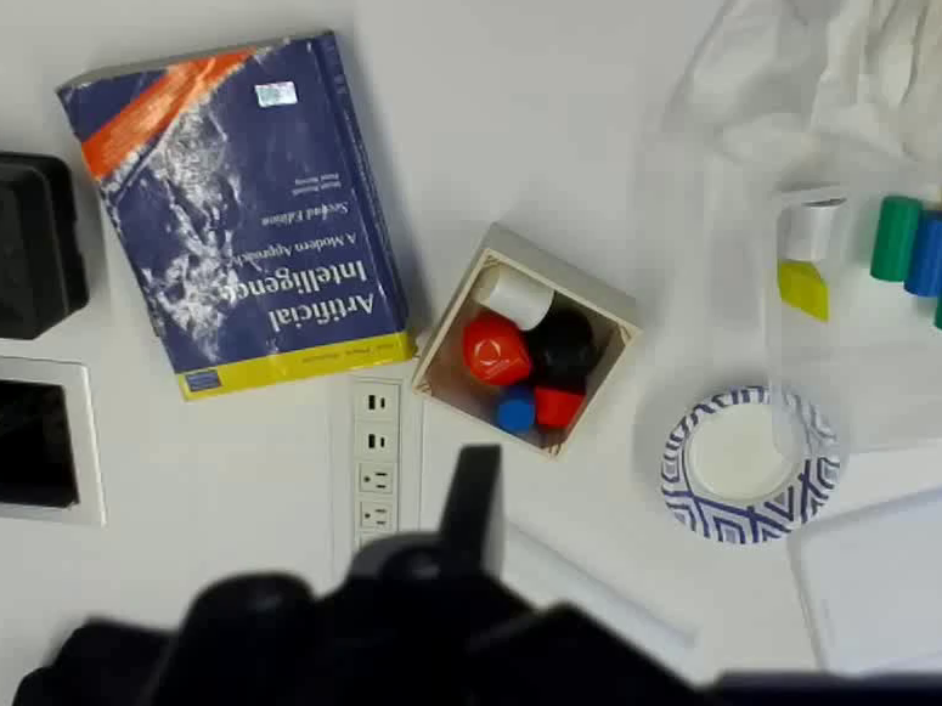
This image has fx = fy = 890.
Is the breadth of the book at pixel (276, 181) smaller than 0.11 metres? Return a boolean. False
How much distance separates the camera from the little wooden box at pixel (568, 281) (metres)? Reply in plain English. Approximately 0.690 metres.
